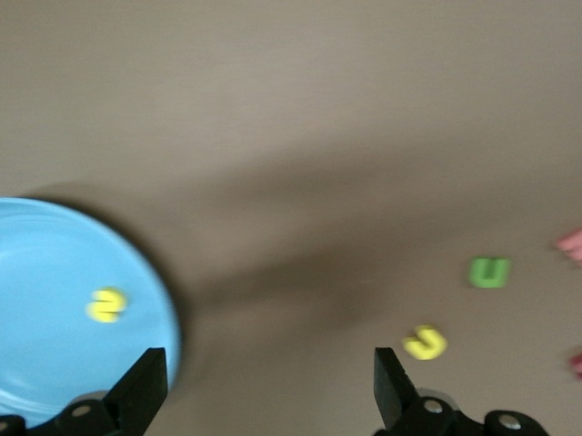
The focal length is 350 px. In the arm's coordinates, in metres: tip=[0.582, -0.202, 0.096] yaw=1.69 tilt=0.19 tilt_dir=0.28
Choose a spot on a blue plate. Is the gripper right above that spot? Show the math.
Blue plate: pixel (45, 300)
Spot straight below the gripper: (275, 266)
Offset right in the picture ≈ -0.170 m
Offset up in the picture ≈ -0.018 m
Picture right, in the arm's axes = (cos(yaw), sin(yaw)) = (cos(1.69), sin(1.69)) = (-0.119, 0.993)
Picture up, in the arm's axes = (-sin(yaw), cos(yaw)) = (-0.993, -0.119)
Move = offset right × picture right + offset up × picture up = -0.170 × (-0.119, 0.993) + (-0.018) × (-0.993, -0.119) = (0.038, -0.167) m
Goal = tip + move = (0.582, -0.202) + (0.038, -0.167) = (0.620, -0.369) m
Distance to move = √(0.038² + (-0.167)²) = 0.171 m
Lined up (within 0.02 m)? 0.171 ≥ 0.02, so no
